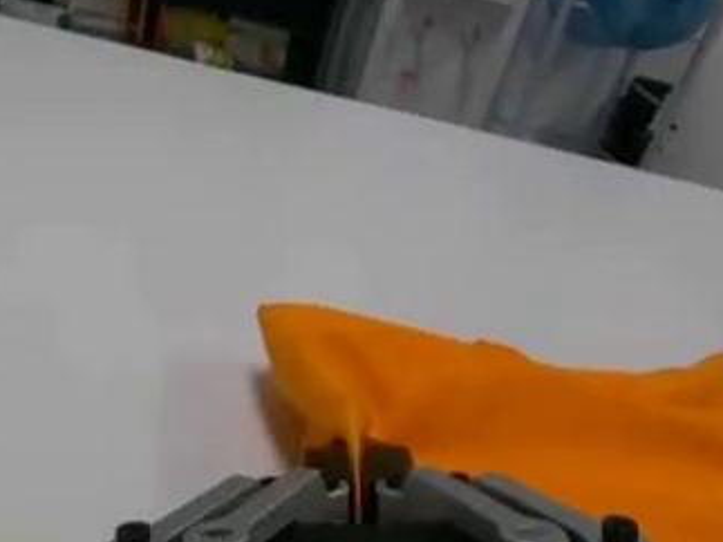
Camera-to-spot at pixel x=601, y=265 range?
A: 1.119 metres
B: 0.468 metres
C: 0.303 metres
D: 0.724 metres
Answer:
B
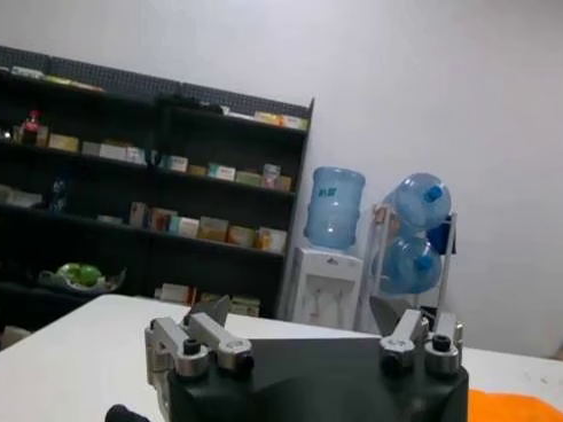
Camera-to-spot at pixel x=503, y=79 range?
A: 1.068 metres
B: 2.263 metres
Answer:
B
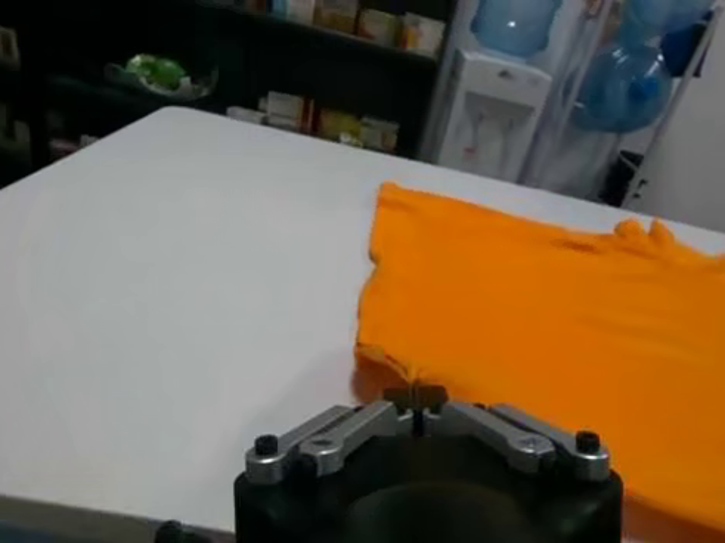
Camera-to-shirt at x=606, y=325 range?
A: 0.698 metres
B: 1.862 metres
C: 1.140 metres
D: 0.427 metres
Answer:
D
